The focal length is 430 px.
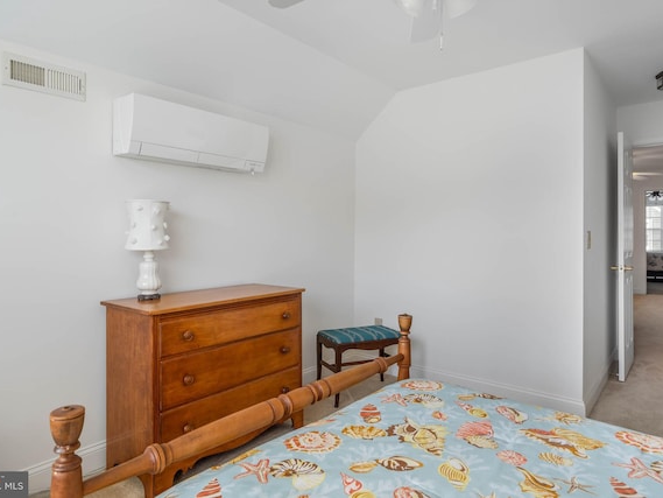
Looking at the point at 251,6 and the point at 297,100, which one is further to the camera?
the point at 297,100

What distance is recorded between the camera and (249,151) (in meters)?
2.82

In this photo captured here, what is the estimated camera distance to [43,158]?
2.06 meters

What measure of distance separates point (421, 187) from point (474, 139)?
0.57 metres

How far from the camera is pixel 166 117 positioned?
2298 millimetres

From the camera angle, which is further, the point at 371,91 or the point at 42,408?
the point at 371,91

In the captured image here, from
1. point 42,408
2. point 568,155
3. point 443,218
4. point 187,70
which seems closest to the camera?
point 42,408

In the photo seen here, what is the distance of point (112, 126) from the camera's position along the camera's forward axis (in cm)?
229

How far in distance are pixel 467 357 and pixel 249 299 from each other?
1.96 metres

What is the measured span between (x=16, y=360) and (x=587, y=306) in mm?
3442

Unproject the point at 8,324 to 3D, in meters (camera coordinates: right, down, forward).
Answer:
(-1.50, 0.35, 1.96)

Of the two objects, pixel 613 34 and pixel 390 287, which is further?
pixel 390 287

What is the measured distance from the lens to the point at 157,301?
224 centimetres

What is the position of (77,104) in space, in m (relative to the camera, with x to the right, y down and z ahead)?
(-1.30, -0.74, 2.17)

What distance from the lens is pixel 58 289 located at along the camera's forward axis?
2123 millimetres

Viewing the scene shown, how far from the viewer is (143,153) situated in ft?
7.47

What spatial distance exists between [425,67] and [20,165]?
2.70 meters

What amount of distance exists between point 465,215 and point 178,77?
2.32 meters

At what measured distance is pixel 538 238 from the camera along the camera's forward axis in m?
3.14

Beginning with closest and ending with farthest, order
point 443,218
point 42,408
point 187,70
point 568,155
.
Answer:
1. point 42,408
2. point 187,70
3. point 568,155
4. point 443,218

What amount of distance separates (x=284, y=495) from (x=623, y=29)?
3165 mm

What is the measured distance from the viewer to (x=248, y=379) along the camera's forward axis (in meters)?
2.46

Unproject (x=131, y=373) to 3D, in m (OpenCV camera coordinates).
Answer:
(-0.99, 0.62, 2.11)
